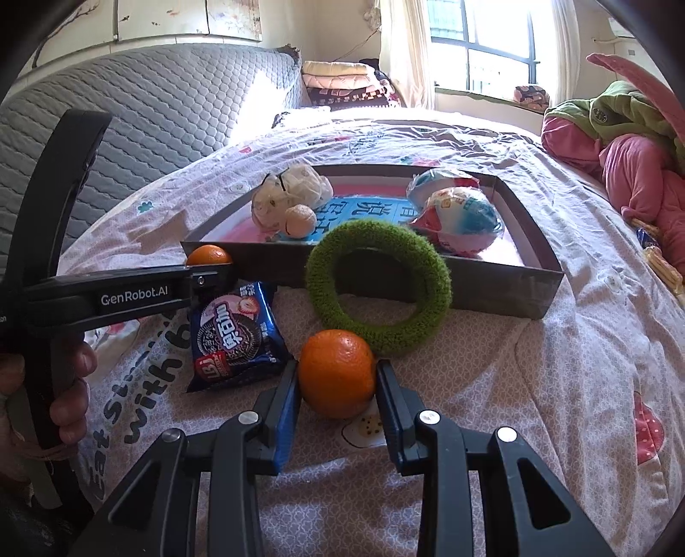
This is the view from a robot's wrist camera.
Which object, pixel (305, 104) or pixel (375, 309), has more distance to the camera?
Pixel (305, 104).
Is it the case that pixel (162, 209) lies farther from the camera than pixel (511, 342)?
Yes.
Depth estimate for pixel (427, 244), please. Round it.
13 centimeters.
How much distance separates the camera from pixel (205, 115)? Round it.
73 centimeters.
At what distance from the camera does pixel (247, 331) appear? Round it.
14 centimeters.
